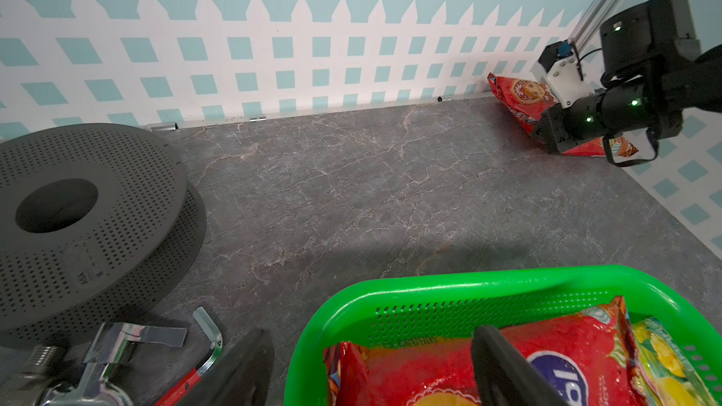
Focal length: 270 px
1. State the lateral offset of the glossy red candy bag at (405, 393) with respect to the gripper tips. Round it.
2 centimetres to the right, roughly.
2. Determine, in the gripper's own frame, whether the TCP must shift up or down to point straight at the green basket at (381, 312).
It's down in the gripper's frame.
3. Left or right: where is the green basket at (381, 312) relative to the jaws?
Hmm, right.
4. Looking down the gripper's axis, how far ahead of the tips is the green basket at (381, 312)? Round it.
About 9 centimetres, forward only.
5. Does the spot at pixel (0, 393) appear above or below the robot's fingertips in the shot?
The spot at pixel (0, 393) appears below the robot's fingertips in the shot.
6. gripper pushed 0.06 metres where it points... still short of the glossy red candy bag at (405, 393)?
No.
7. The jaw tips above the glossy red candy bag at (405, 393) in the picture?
Yes.
